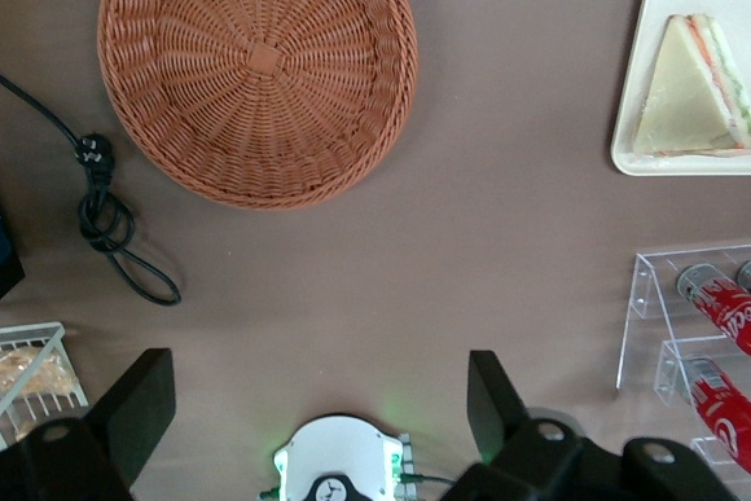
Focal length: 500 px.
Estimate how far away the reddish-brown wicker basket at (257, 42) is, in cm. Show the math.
Real size ≈ 28.9 cm
Edge pixels: (99, 47), (416, 47)
Size in pixels = 416 − 99 = 317 px
Distance from the camera = focal length × real size ÷ size in pixels = 500 × 28.9 ÷ 317 = 45.6 cm
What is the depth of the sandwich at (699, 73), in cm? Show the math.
Real size ≈ 14.2 cm
Edge pixels: (699, 14), (699, 153)
Size in pixels = 153 − 14 = 139 px
Distance from the camera = focal length × real size ÷ size in pixels = 500 × 14.2 ÷ 139 = 51.1 cm
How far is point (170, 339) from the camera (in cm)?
65.4
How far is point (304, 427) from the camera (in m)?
0.70
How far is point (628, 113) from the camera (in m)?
0.54
